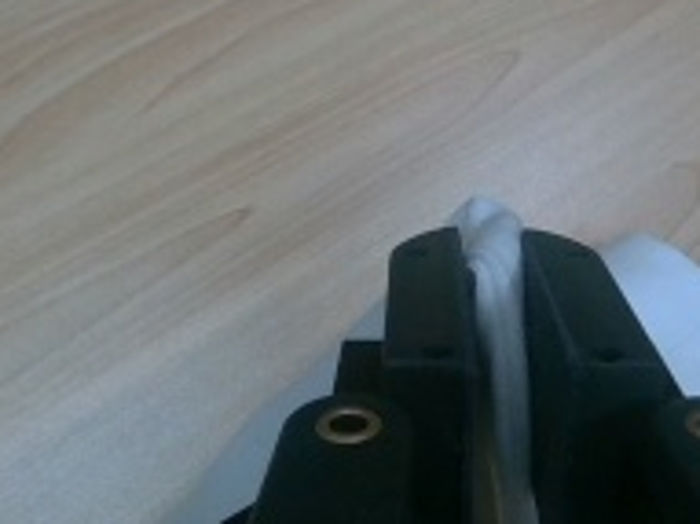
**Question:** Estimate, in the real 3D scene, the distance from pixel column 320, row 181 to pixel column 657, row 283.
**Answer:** 0.096 m

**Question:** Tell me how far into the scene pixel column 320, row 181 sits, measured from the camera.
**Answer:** 0.228 m

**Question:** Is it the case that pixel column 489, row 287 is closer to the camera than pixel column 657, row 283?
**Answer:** yep

